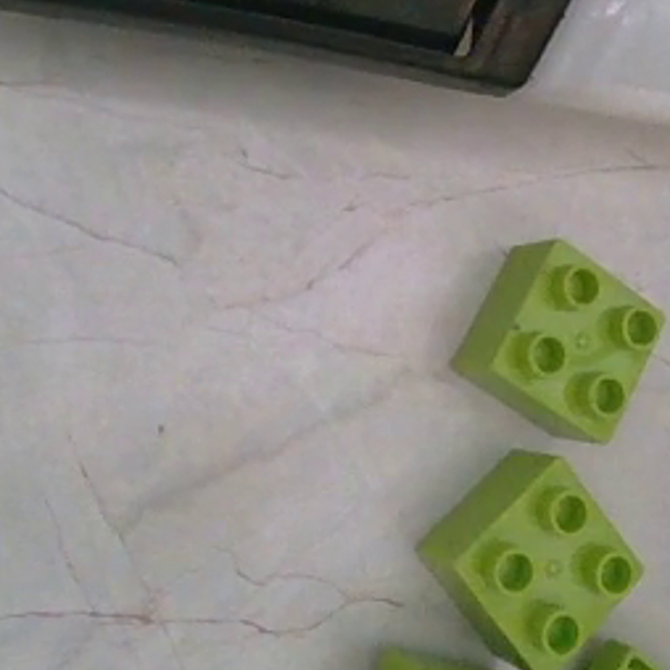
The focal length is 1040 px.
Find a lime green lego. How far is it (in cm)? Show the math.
Location: (531, 560)
Opposite edges: (467, 495), (598, 625)
Span in pixels = sqrt((598 - 467)^2 + (625 - 495)^2) = 185 px
True span: about 3.6 cm
Depth = focal length * true span / span in pixels = 1040 * 3.6 / 185 = 20.2 cm
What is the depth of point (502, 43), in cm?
19.4
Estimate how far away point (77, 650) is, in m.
0.188
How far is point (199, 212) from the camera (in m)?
0.206
